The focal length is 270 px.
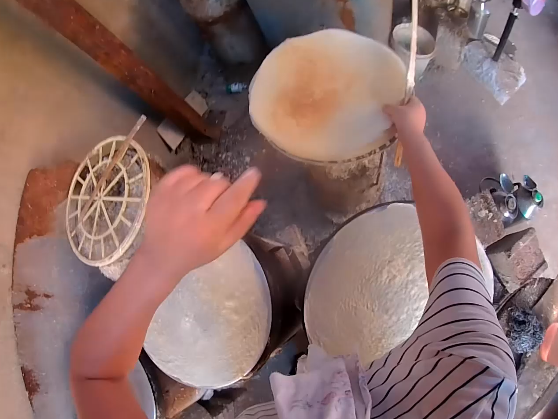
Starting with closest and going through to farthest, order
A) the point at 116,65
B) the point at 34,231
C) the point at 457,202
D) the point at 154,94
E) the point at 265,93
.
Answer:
1. the point at 457,202
2. the point at 265,93
3. the point at 34,231
4. the point at 116,65
5. the point at 154,94

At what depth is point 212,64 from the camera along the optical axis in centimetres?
167.4

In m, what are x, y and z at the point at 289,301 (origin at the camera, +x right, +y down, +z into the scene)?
(0.029, 0.235, 0.671)

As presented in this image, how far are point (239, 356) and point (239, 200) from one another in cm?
38.5

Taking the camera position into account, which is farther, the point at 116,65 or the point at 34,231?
the point at 116,65

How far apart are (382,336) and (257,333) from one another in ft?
0.769

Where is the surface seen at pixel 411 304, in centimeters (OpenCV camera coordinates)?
(24.1, 16.7, 42.6)

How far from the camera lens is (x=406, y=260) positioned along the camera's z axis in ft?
1.469

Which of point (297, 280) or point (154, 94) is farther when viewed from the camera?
point (154, 94)

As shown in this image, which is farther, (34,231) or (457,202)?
(34,231)

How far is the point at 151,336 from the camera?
0.538 meters

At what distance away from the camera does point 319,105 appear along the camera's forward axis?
54.9 cm

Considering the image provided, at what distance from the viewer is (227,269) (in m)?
0.514

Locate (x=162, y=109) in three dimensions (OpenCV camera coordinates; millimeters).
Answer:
(-583, -512, 1219)

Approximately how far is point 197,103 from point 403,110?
1482mm

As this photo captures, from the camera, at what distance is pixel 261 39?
1478 mm

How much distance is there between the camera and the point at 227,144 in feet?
5.232

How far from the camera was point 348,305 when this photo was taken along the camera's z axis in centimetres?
46.4

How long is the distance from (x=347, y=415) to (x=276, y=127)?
0.526 m

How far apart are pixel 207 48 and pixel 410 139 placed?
6.083 feet

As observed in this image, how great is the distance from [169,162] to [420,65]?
160.7cm

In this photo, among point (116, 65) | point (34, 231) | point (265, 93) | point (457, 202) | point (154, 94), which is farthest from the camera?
point (154, 94)

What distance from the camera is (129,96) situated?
1.059 m
